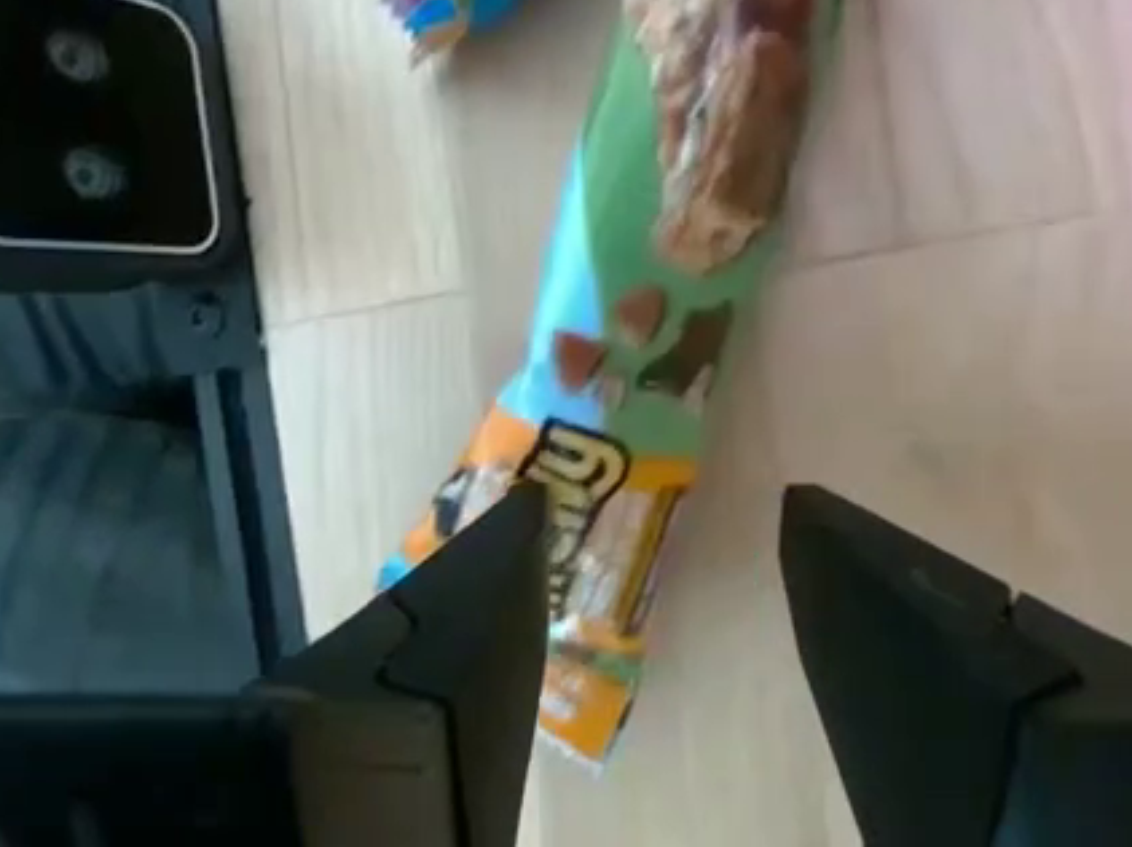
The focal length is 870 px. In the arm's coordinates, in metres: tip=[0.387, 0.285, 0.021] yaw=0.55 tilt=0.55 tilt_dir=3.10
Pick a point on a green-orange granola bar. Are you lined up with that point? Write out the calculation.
Green-orange granola bar: pixel (650, 285)
Going straight down, the gripper lands at: (685, 507)
Offset right in the image ≈ -0.002 m
Offset up in the image ≈ 0.028 m
Image right, in the arm's axes = (cos(yaw), sin(yaw)) = (cos(0.55), sin(0.55)) = (0.853, 0.523)
Image up, in the arm's axes = (-sin(yaw), cos(yaw)) = (-0.523, 0.853)
Move = offset right · image right + offset up · image up = -0.002 · (0.853, 0.523) + 0.028 · (-0.523, 0.853) = (-0.016, 0.023) m
Goal = tip + move = (0.387, 0.285) + (-0.016, 0.023) = (0.371, 0.308) m
Distance to move = √((-0.016)² + 0.023²) = 0.028 m
Lined up (within 0.02 m)? 0.028 ≥ 0.02, so no
